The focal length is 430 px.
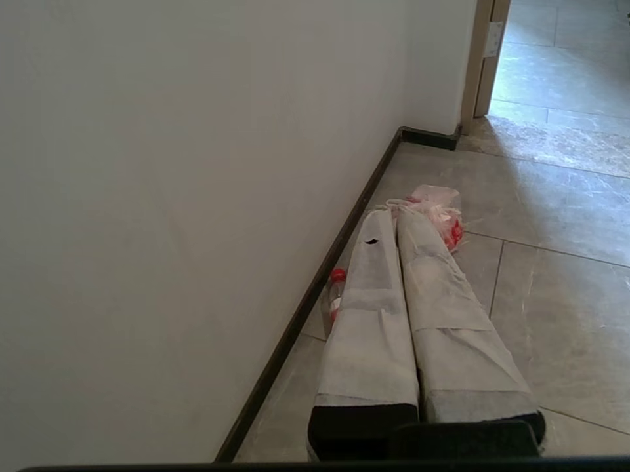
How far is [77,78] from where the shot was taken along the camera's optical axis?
34.6cm

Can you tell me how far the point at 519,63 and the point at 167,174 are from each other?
1.816m

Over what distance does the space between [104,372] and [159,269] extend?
4.50 inches

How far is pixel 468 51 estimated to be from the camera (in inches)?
46.78

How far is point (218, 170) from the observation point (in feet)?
1.760

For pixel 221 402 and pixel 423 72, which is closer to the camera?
pixel 221 402

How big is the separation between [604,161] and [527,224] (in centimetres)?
41.9

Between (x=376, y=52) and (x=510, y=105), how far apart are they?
2.598 ft

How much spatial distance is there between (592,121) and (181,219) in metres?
1.475

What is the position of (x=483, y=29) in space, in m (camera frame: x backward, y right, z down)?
(-1.184, 0.483, -0.593)

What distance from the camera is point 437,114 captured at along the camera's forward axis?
1.287 m

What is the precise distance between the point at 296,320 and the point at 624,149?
117.5 cm

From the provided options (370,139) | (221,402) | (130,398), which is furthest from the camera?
(370,139)

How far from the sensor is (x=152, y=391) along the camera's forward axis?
1.689 ft

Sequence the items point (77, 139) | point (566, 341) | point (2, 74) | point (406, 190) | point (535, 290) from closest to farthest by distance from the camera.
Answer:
point (2, 74) < point (77, 139) < point (566, 341) < point (535, 290) < point (406, 190)

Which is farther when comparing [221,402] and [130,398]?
[221,402]

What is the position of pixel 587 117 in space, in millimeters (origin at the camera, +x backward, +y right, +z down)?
(-1412, 957, -419)

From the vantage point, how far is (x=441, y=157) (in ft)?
4.278

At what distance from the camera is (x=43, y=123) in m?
0.330

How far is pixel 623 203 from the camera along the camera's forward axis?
107.6 centimetres

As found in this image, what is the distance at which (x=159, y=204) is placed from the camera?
0.458 meters

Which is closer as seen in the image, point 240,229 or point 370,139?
point 240,229

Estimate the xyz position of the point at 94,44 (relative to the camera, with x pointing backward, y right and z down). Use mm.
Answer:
(-352, -171, -150)
